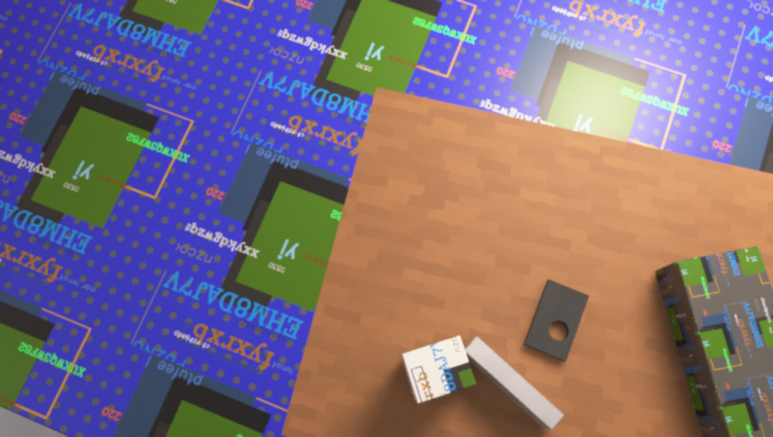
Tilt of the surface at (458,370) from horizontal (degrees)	0
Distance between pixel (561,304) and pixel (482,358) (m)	0.12
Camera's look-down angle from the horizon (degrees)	76
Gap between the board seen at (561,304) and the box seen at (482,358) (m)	0.03
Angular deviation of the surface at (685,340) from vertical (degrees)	0
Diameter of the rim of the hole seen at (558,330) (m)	0.02
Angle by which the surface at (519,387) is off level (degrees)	0
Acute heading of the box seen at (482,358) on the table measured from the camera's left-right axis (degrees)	43
